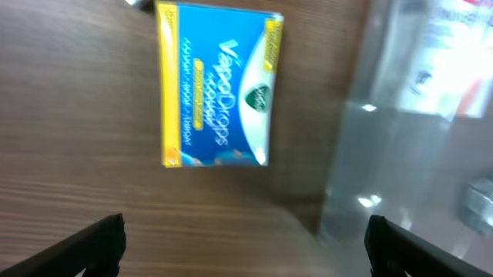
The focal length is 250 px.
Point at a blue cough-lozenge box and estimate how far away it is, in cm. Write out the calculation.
Pixel: (219, 41)
Edges: (162, 84), (273, 84)
Size in pixels = 273 − 162 = 111 px
Actual size ≈ 7.6 cm
Distance = focal length × actual size ÷ size in pixels = 250 × 7.6 ÷ 111 = 17.1 cm
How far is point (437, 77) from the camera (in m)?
0.182
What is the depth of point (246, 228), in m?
0.260
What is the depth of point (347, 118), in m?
0.236
